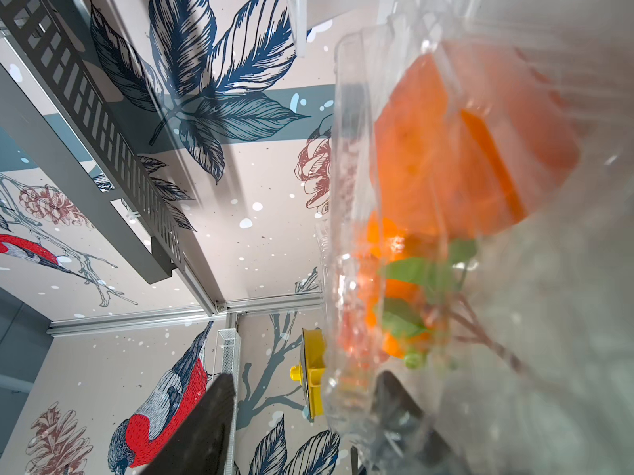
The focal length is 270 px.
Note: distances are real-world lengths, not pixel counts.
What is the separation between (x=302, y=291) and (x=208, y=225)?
1.282 feet

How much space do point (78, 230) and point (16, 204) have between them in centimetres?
10.8

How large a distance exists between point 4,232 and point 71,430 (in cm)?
51.6

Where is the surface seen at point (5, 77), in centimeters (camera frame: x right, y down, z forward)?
(-26.4, -12.6, 21.0)

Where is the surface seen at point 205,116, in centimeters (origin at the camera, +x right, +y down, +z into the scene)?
(-18.5, -18.7, 43.0)

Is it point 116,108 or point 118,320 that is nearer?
point 116,108

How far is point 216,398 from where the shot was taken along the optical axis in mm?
80

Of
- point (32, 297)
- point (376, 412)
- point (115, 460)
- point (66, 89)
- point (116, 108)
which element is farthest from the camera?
point (32, 297)

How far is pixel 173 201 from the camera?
553mm

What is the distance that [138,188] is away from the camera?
376 millimetres

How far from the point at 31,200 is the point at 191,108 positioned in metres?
0.405

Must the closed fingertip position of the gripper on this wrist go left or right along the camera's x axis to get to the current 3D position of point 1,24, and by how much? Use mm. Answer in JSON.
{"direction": "left", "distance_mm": 239}

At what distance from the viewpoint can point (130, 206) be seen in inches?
13.23

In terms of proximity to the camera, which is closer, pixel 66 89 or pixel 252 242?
pixel 66 89

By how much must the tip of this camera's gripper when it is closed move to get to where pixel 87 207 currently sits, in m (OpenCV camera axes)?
(-0.280, -0.085, 0.220)

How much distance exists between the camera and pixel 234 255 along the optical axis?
27.78 inches

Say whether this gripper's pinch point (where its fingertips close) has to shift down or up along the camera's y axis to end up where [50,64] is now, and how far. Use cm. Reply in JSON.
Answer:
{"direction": "up", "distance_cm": 20.1}

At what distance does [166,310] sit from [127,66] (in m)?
0.701

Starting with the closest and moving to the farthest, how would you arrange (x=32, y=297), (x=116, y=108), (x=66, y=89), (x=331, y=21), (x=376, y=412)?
1. (x=376, y=412)
2. (x=66, y=89)
3. (x=331, y=21)
4. (x=116, y=108)
5. (x=32, y=297)

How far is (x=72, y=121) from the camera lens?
9.76 inches

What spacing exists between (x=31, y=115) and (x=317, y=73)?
33.7 centimetres

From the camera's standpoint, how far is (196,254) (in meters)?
0.689

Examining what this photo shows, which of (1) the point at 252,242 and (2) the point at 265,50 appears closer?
(2) the point at 265,50

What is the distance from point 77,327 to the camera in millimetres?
832

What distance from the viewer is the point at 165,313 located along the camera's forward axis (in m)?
0.850

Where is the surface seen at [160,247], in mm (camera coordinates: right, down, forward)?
(-266, 16, 438)

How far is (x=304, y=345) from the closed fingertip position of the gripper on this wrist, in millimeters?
498
